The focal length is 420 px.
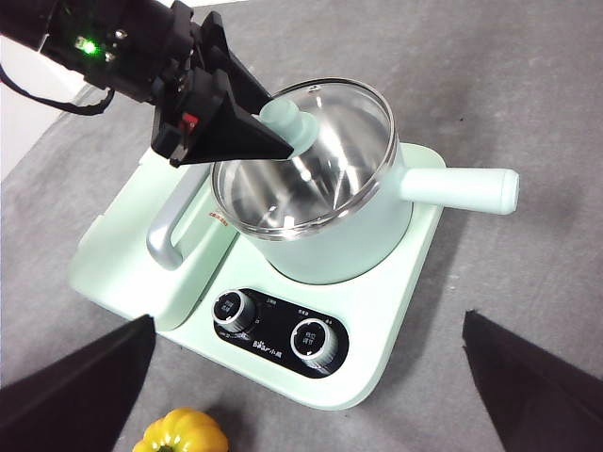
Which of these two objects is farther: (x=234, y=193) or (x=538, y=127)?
(x=538, y=127)

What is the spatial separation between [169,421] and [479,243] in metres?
0.319

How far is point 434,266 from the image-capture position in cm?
40.6

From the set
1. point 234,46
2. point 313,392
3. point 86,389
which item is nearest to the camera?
point 86,389

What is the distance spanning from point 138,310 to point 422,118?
15.01 inches

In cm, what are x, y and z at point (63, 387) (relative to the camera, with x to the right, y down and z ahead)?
(-4.8, 3.2, 8.4)

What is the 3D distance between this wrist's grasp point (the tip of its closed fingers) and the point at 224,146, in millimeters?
196

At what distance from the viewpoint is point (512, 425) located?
0.098 metres

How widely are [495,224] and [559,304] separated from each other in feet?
0.302

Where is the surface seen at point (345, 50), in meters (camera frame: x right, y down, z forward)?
(0.055, -0.267, 0.651)

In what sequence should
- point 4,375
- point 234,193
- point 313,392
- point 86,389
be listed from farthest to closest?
point 4,375, point 234,193, point 313,392, point 86,389

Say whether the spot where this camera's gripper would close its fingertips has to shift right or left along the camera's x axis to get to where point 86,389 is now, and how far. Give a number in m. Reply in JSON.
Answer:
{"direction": "left", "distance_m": 0.048}

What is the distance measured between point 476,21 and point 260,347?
1.675 ft

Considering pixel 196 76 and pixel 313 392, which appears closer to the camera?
pixel 196 76

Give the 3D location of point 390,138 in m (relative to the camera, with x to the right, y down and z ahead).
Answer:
(0.061, -0.064, 0.317)

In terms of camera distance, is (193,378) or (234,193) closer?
(234,193)

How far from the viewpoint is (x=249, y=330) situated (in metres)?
0.373

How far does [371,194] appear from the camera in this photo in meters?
0.303

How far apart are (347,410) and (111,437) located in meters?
0.294

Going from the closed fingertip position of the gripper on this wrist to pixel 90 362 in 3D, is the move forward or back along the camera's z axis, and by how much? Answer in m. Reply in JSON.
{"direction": "back", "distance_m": 0.031}

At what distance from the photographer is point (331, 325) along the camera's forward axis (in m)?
0.347

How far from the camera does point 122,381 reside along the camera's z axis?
0.341 ft

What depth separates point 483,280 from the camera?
382mm

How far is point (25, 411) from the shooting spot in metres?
0.074

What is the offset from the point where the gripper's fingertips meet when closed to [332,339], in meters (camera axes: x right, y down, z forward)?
(0.017, 0.059, 0.206)

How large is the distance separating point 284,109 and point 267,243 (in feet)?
0.335

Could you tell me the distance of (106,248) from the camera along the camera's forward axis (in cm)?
45.7
